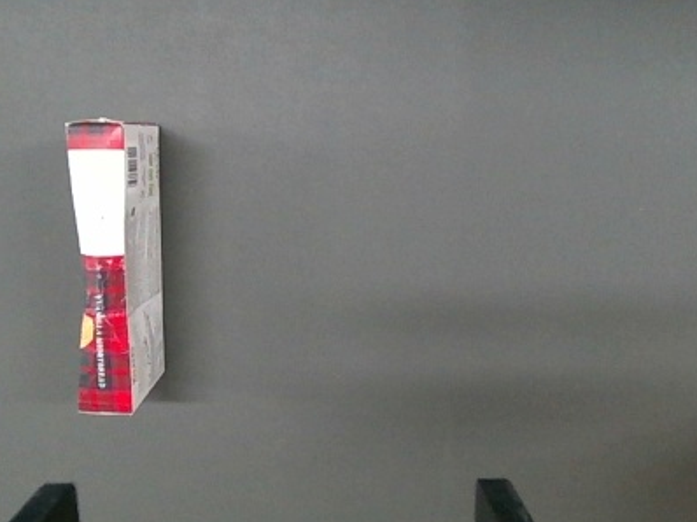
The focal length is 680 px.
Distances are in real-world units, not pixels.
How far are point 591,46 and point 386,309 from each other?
10.14 inches

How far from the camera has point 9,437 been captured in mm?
568

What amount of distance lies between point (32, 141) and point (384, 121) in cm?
27.6

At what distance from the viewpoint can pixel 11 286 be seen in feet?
1.791

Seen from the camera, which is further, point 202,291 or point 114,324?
point 202,291

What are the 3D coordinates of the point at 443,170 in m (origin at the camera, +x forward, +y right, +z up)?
(0.541, 0.075, 0.071)

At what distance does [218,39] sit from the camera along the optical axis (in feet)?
1.694

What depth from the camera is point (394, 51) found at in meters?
0.523

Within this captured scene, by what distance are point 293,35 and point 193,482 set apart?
0.381 m

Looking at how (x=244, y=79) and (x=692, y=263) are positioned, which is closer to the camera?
(x=244, y=79)

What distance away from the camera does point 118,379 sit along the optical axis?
467 mm

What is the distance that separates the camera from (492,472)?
1.960ft

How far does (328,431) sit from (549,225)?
0.822 feet

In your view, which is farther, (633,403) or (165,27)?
(633,403)

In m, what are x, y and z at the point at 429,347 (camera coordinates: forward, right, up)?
(0.567, 0.067, -0.072)

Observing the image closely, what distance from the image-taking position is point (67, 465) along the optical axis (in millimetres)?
581

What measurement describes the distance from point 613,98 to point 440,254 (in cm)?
17.9

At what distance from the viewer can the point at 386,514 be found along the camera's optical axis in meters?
0.592

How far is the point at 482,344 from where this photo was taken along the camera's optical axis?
56.8cm

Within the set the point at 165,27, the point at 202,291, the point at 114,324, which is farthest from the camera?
the point at 202,291

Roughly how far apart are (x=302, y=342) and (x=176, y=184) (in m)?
0.164

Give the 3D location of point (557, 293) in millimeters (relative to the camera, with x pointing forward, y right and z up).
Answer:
(562, 171, -27)

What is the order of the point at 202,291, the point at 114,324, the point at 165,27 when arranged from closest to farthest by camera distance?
the point at 114,324 < the point at 165,27 < the point at 202,291
